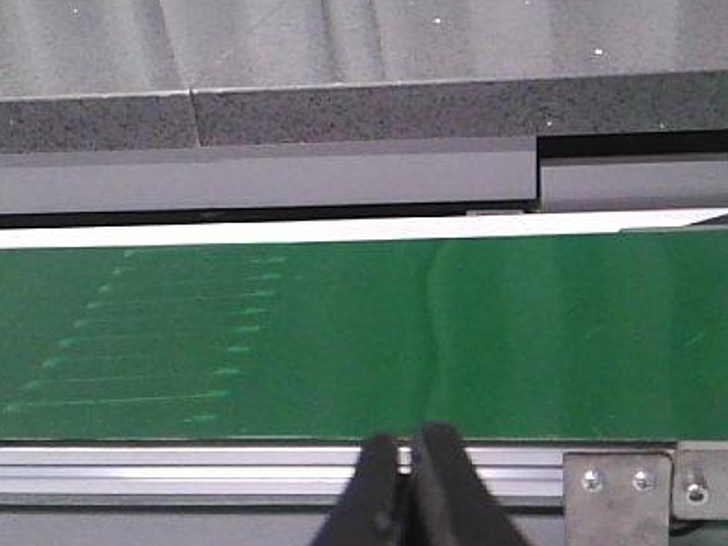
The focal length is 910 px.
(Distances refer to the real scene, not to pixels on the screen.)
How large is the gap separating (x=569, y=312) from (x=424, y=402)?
8.0 cm

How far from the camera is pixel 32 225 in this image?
0.671 meters

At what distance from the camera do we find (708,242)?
1.325 feet

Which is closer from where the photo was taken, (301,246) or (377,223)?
(301,246)

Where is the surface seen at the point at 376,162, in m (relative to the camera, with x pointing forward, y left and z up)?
(0.611, -0.008, 0.074)

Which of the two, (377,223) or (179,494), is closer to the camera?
(179,494)

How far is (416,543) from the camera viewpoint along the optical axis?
89mm

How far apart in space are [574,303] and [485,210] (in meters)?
0.261

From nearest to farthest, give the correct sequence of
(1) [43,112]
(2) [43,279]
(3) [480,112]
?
(2) [43,279]
(3) [480,112]
(1) [43,112]

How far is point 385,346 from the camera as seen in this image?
1.165 ft

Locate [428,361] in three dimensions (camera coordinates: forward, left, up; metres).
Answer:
(0.343, -0.024, -0.033)

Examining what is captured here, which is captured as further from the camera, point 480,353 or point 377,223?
point 377,223

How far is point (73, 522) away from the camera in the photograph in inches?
15.42

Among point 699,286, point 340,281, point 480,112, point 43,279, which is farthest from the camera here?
point 480,112

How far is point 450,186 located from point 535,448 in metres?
0.338

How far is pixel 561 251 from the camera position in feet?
1.341

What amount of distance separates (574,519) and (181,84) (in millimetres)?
419

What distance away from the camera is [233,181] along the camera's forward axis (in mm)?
631

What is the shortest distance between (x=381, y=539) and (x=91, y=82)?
601mm

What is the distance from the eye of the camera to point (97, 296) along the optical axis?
412mm

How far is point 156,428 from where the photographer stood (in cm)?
32.3

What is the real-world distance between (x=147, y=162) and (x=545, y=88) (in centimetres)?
27.2

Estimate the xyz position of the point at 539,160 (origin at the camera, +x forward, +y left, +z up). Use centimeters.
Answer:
(60.0, -11.6, 7.4)
